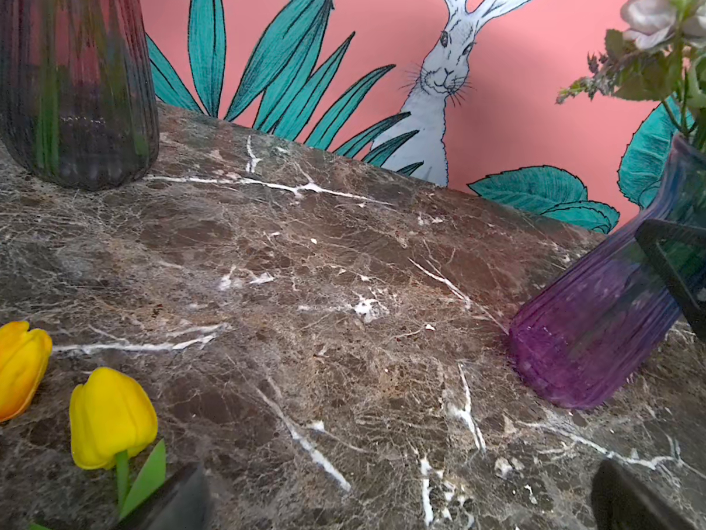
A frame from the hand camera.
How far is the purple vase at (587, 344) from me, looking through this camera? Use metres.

0.297 m

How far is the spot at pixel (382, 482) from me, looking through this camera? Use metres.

0.254 m

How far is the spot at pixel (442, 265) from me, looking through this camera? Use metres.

0.435 m

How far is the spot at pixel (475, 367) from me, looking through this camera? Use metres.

0.347 m

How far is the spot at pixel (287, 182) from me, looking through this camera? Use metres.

0.440 m

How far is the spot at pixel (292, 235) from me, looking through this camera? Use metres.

0.385 m

